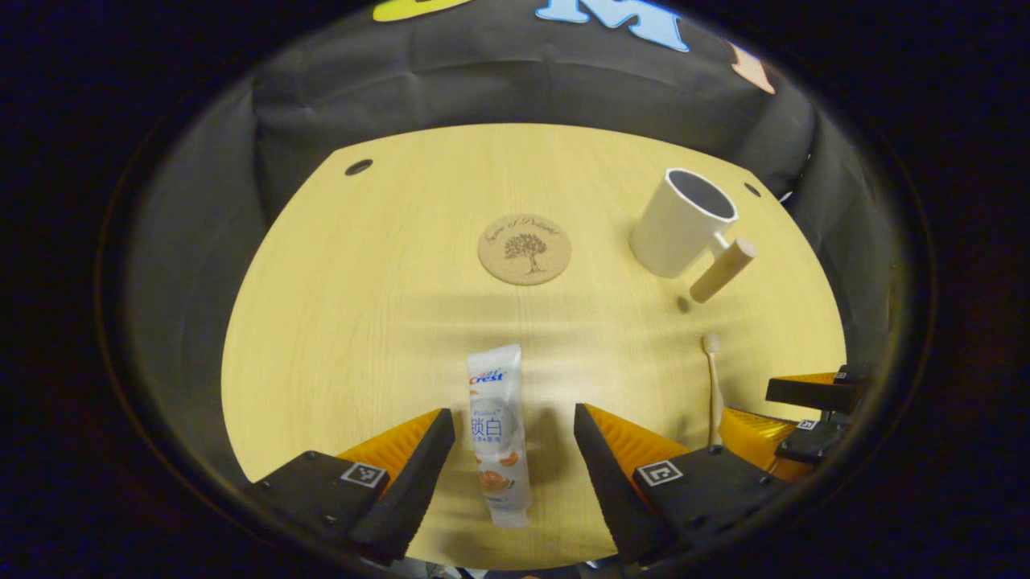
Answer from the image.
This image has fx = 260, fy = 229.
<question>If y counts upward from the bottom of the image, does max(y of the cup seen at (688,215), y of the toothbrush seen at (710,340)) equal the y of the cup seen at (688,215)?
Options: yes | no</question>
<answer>yes</answer>
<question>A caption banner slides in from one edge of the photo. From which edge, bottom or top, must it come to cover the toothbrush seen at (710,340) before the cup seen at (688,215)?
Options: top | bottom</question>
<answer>bottom</answer>
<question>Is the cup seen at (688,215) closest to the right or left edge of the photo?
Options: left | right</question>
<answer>right</answer>
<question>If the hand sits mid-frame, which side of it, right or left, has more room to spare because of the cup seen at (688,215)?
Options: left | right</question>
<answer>left</answer>
